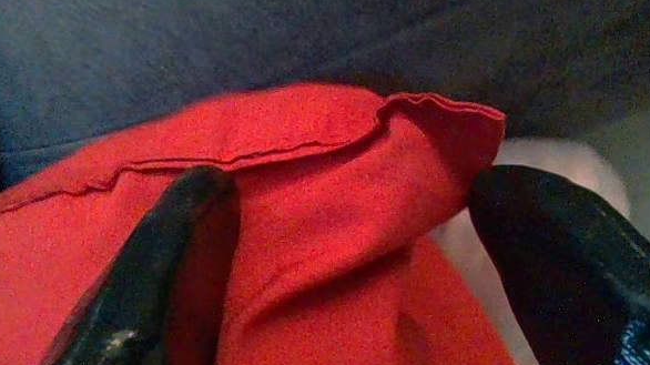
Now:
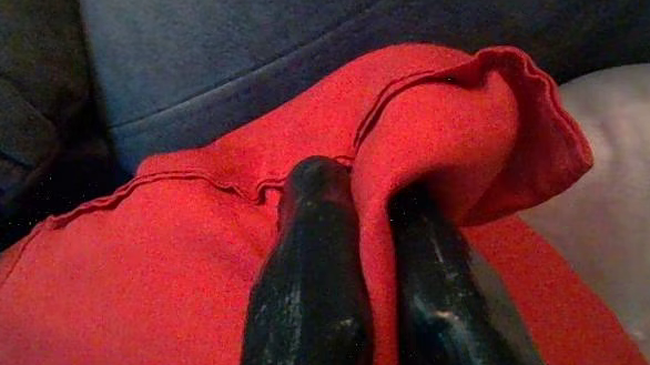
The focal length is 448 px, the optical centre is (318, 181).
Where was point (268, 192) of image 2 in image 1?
moved
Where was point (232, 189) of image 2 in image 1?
moved
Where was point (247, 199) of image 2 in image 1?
moved
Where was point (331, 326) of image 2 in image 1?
on the gripper
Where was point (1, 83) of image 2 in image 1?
out of view
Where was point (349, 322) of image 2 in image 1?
on the gripper
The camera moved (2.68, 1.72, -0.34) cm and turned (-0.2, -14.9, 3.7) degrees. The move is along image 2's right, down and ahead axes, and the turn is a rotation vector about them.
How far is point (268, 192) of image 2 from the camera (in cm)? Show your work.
In image 1: it moved, so can't triangulate
Estimated depth ≈ 12.4 cm
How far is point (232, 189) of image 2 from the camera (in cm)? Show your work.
In image 1: it moved, so can't triangulate
Estimated depth ≈ 13.0 cm
